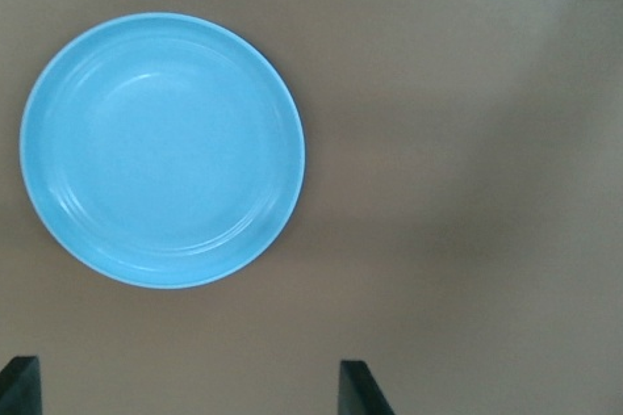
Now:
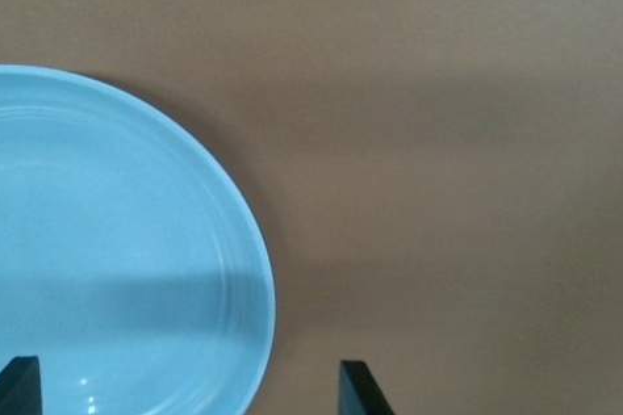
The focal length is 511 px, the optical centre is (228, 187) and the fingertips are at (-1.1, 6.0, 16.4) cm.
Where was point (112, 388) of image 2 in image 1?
[194, 221]
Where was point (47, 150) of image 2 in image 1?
[177, 66]
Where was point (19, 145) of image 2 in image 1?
[161, 62]
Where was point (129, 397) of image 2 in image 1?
[203, 227]
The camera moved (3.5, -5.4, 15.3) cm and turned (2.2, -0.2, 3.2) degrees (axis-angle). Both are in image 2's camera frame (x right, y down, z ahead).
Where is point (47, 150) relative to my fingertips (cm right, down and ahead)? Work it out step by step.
Match in image 1: (177, 66)
Lens distortion: small
With the camera's turn undone = (177, 66) rotated by (-2.2, 0.2, -3.2) degrees = (173, 90)
Disparity in x = 173 - 47 = 126 px
Pixels from centre = 173 - 228 = -55 px
Depth = (focal length × move right - pixels from centre × move ahead) / disparity = (511 × 3.5 - (-55) × 15.3) / 126 = (1788.5 - (-841.5)) / 126 = 2630 / 126 = 20.9 cm
Right of the camera = (x - centre x) × depth / focal length = (47 - 228) × 20.9 / 511 = -7.4 cm
Down from the camera = (y - centre y) × depth / focal length = (150 - 187) × 20.9 / 511 = -1.5 cm
From the fingertips = (right, down, depth) - fingertips = (-7.4, -1.5, 20.9) - (-1.1, 6.0, 16.4) = (-6.3, -7.5, 4.5) cm
Between the fingers? no
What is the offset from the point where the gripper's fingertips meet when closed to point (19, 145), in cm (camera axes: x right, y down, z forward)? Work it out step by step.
Match in image 1: (161, 62)
Lens distortion: small
With the camera's turn undone = (161, 62) rotated by (-2.2, 0.2, -3.2) degrees = (157, 86)
Disparity in x = 157 - 19 = 138 px
Pixels from centre = 157 - 228 = -71 px
Depth = (focal length × move right - pixels from centre × move ahead) / disparity = (511 × 3.5 - (-71) × 15.3) / 138 = (1788.5 - (-1086.3)) / 138 = 2874.8 / 138 = 20.8 cm
Right of the camera = (x - centre x) × depth / focal length = (19 - 228) × 20.8 / 511 = -8.5 cm
Down from the camera = (y - centre y) × depth / focal length = (145 - 187) × 20.8 / 511 = -1.7 cm
From the fingertips = (right, down, depth) - fingertips = (-8.5, -1.7, 20.8) - (-1.1, 6.0, 16.4) = (-7.4, -7.7, 4.4) cm
Between the fingers? no
